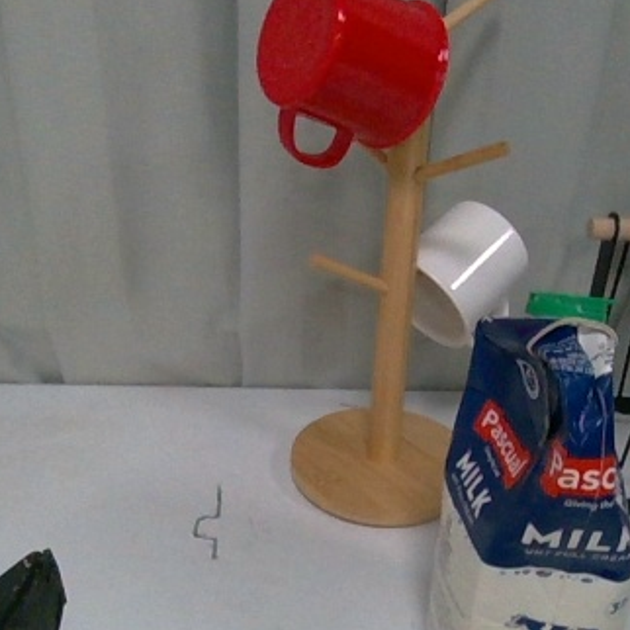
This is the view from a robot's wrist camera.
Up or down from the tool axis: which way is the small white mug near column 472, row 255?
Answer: Down
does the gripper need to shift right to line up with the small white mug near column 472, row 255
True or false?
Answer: True
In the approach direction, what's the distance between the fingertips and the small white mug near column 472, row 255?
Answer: Around 14.7in
